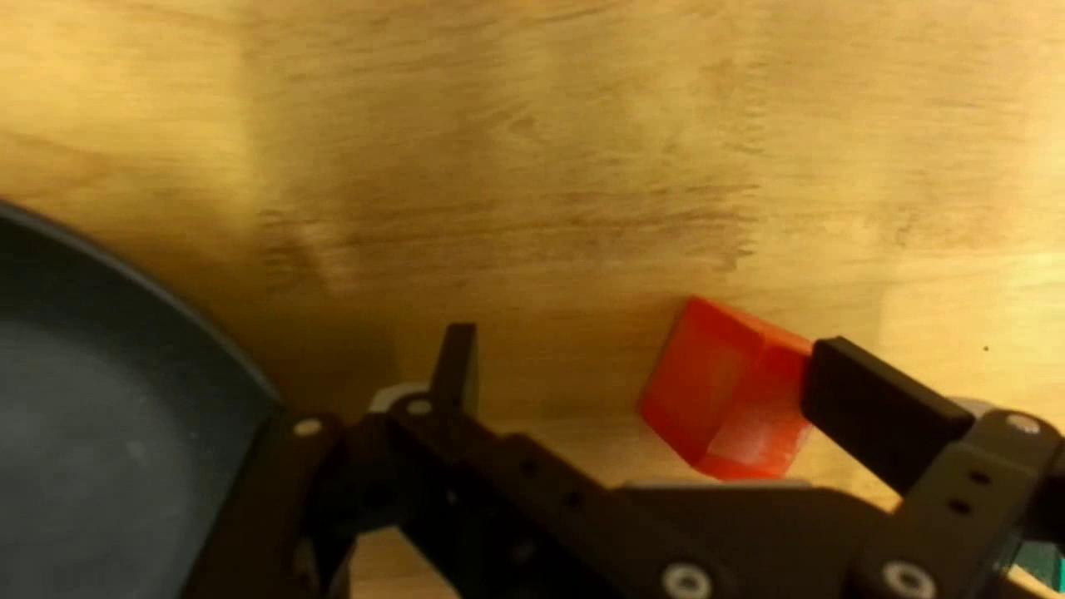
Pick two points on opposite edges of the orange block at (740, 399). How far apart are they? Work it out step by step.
True size ≈ 4.3 cm
Endpoints: (658, 362), (807, 430)
Apparent size = √((807 - 658)² + (430 - 362)²) = 164 px
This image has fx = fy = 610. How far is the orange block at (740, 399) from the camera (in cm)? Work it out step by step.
Distance = focal length · true size / apparent size = 610 · 4.3 / 164 = 16.0 cm
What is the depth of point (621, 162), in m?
0.166
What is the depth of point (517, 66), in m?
0.157
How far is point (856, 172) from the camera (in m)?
0.175
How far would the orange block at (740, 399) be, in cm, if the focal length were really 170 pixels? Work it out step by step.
Distance = focal length · true size / apparent size = 170 · 4.3 / 164 = 4.5 cm
